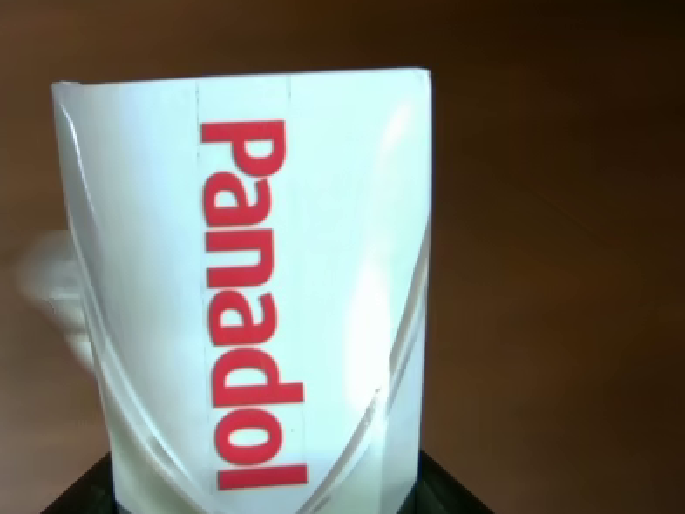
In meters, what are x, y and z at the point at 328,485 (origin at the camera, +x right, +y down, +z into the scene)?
(-0.002, 0.028, 0.070)

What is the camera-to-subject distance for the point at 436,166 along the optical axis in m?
0.397

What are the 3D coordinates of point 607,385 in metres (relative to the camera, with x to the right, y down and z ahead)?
(0.150, 0.074, 0.339)

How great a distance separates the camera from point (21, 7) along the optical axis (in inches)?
16.99

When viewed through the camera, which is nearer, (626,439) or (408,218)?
(408,218)

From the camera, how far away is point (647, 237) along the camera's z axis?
0.387 m

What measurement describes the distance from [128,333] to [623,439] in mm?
328

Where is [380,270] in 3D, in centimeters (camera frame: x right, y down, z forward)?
(0.4, 0.2, 6.9)

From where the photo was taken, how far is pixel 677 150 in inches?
16.60

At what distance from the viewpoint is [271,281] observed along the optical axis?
68 mm

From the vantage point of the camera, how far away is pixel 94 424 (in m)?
0.300

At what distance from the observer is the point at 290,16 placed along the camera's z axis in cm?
44.9

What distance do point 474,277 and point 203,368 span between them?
311 mm

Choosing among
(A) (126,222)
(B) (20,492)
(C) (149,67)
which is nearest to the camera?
(A) (126,222)

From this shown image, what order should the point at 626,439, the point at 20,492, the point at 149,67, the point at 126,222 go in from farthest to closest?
the point at 149,67
the point at 626,439
the point at 20,492
the point at 126,222

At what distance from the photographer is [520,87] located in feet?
1.427

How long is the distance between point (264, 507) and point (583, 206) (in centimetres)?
37.1

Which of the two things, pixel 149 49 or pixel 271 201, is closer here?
pixel 271 201

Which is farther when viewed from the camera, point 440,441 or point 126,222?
point 440,441

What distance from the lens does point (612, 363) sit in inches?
13.60

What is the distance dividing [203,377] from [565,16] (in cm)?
49.4

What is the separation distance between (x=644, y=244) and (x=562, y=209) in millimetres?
54

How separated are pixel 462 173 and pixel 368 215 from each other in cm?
34.1
